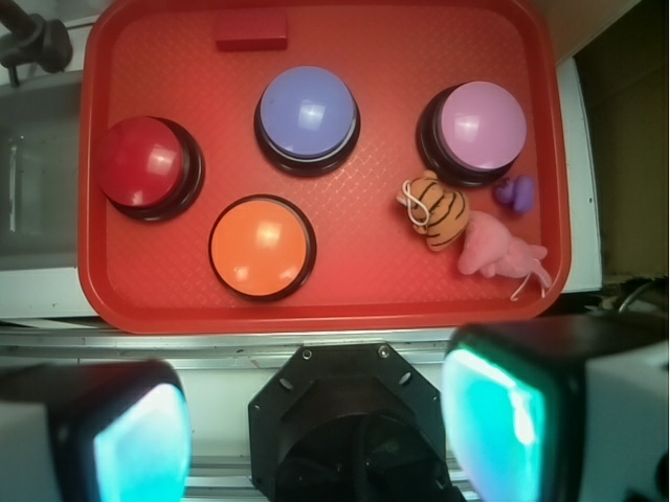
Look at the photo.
If I'm looking through this camera, how far away is the orange button @ column 260, row 248? Don't guess: give 'skip' if it isn't shown. 25.1 centimetres.
Find the red tray and give the pixel. Don't guess: give 'skip' if it isn't shown. column 116, row 303
Give a pixel on a red button, and its distance along the optical axis in cm. Don't guess: give 'skip' if it isn't shown. column 148, row 166, 25.6 centimetres
